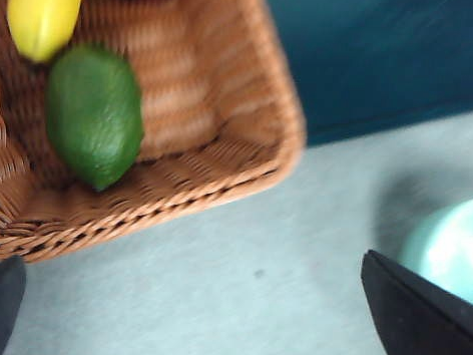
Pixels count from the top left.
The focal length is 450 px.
Q1. Is a gripper opening of 3cm too small to fit around the avocado located at <94, 114>?
A1. Yes.

Q2. Determine if the avocado located at <94, 114> sits right or left of the basket located at <259, 114> in the picture.
A2. Left.

